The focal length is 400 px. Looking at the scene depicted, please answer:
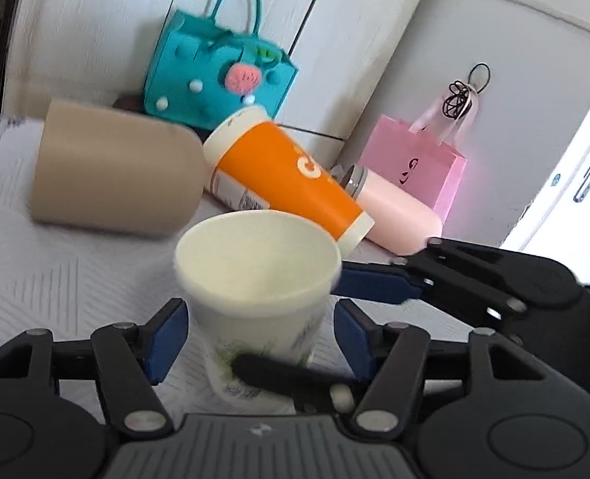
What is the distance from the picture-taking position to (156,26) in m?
0.784

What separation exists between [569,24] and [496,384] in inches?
39.47

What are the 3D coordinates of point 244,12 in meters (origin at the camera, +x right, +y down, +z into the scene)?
(-0.115, -0.550, 0.843)

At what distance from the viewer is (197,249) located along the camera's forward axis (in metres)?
0.157

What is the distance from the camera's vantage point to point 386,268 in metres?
0.178

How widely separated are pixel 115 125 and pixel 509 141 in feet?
2.946

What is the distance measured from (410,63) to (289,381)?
1.213m

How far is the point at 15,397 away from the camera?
0.056 metres

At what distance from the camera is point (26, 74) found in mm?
699

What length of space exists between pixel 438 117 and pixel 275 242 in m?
0.942

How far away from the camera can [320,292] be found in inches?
5.70

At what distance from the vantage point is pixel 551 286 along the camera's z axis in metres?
0.151

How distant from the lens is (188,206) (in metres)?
0.240

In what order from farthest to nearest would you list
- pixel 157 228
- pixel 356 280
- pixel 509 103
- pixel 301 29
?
pixel 301 29, pixel 509 103, pixel 157 228, pixel 356 280

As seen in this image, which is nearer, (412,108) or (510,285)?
(510,285)

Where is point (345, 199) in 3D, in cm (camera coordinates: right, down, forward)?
(3.9, -3.0, 29.9)

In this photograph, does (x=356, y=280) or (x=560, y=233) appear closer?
(x=356, y=280)

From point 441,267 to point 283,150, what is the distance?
0.164m

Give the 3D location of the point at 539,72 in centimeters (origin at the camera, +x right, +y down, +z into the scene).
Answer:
(59.6, -38.1, 75.1)

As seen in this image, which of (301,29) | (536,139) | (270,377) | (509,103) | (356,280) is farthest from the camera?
(301,29)

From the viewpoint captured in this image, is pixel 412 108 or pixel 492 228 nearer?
pixel 492 228

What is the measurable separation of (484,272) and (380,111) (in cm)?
115.6

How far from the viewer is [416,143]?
3.259ft
